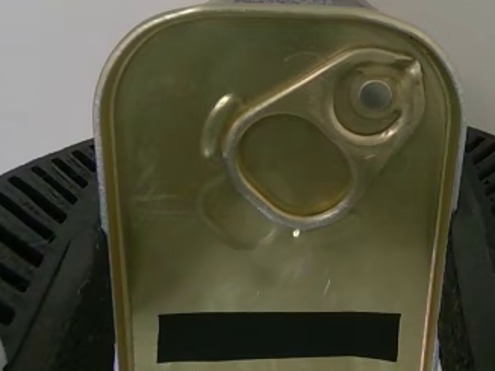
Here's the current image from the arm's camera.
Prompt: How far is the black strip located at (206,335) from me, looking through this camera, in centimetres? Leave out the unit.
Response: 9.3

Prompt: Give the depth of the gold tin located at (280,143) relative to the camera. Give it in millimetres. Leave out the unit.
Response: 87

